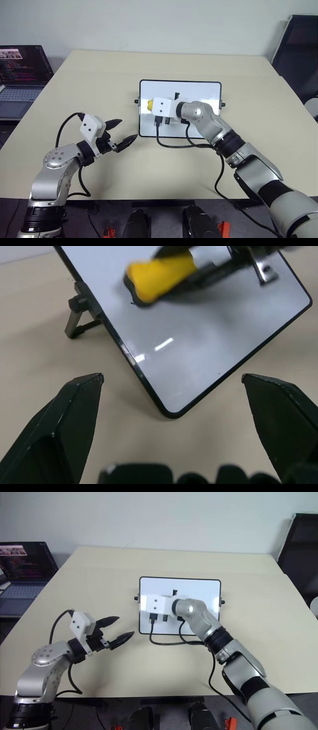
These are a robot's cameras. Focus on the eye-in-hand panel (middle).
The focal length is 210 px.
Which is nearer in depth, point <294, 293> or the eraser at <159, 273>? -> eraser at <159, 273>
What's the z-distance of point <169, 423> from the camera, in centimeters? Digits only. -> 19.0
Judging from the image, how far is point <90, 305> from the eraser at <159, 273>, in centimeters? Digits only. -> 6.4
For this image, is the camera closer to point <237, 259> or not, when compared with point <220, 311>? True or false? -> true
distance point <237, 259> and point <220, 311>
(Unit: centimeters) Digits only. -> 5.8
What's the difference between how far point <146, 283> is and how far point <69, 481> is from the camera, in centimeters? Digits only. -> 10.7
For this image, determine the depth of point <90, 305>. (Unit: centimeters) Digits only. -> 17.4
